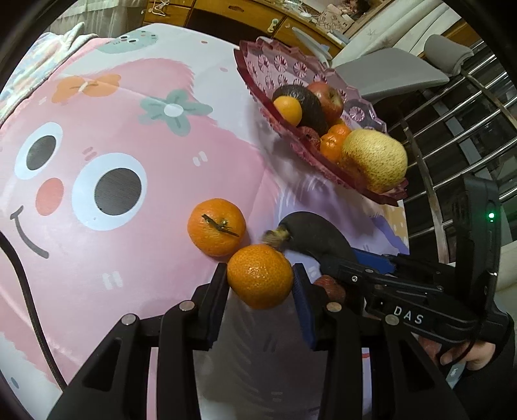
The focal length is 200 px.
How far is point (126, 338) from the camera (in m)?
0.052
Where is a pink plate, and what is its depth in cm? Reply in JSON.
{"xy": [266, 66], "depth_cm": 20.8}
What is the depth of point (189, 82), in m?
0.194
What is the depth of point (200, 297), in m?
0.085
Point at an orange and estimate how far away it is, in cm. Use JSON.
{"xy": [259, 273], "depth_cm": 9.8}
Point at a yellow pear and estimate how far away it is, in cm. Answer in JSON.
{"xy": [370, 153], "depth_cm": 14.6}
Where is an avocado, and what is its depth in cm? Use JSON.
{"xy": [313, 117], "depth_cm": 19.2}
